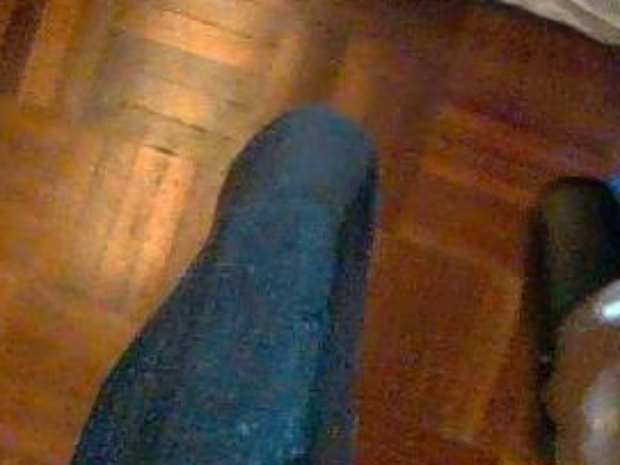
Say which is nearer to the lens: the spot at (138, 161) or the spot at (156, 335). I'd say the spot at (156, 335).
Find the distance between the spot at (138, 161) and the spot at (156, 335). About 66 centimetres apart.
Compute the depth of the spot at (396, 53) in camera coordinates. The camera is 66 centimetres from the spot at (396, 53).
